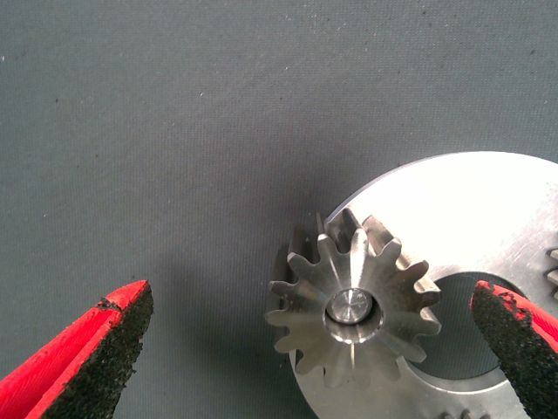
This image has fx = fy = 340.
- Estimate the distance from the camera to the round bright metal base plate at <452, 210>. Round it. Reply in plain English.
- Roughly 5in from the viewpoint.
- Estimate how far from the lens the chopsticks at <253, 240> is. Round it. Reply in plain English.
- I can't tell, because I don't see any chopsticks.
